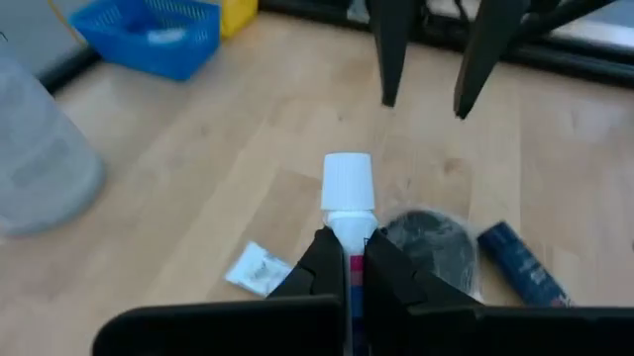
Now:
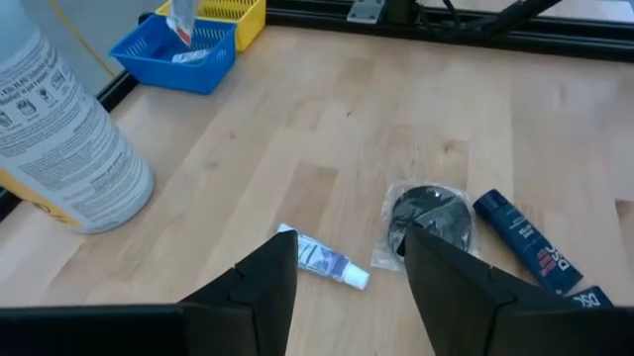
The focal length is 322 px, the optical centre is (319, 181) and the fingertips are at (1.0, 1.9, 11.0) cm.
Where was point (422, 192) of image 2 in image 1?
[419, 217]
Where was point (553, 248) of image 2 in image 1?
[567, 297]
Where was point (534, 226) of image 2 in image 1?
[548, 272]
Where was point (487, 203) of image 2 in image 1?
[495, 238]
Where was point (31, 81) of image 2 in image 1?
out of view
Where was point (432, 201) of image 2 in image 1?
[430, 228]
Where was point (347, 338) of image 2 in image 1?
out of view
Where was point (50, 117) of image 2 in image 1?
out of view
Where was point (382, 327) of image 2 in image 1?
out of view
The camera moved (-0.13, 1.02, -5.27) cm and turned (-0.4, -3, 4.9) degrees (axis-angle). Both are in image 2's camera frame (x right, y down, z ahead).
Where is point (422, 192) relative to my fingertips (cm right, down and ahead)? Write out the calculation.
Match in image 1: (419, 217)
Lens distortion: small
Without the rotation = (419, 217) rotated by (0.4, 3, -4.9) degrees = (440, 206)
Shift in x = 440 - 422 = 18 px
Pixels from centre = 440 - 319 = 121 px
Depth = (focal length * move right - pixels from centre * move ahead) / shift = (322 * (-0.13) - 121 * (-5.27)) / 18 = (-41.86 - (-637.67)) / 18 = 595.81 / 18 = 33.1 cm
Right of the camera = (x - centre x) * depth / focal length = (422 - 319) * 33.1 / 322 = 10.6 cm
Down from the camera = (y - centre y) * depth / focal length = (192 - 181) * 33.1 / 322 = 1.1 cm
From the fingertips = (right, down, depth) - fingertips = (10.6, 1.1, 33.1) - (1.0, 1.9, 11.0) = (9.6, -0.8, 22.1) cm
Between the fingers? no
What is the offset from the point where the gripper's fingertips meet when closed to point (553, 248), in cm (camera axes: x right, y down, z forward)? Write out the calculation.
Match in image 1: (567, 297)
Lens distortion: small
Without the rotation = (567, 297) rotated by (0.4, 3, -4.9) degrees = (604, 276)
Shift in x = 604 - 553 = 51 px
Pixels from centre = 604 - 319 = 285 px
Depth = (focal length * move right - pixels from centre * move ahead) / shift = (322 * (-0.13) - 285 * (-5.27)) / 51 = (-41.86 - (-1501.95)) / 51 = 1460.09 / 51 = 28.6 cm
Right of the camera ≈ 21.1 cm
Down from the camera ≈ 6.1 cm
From the fingertips = (right, down, depth) - fingertips = (21.1, 6.1, 28.6) - (1.0, 1.9, 11.0) = (20.1, 4.2, 17.6) cm
Between the fingers? no
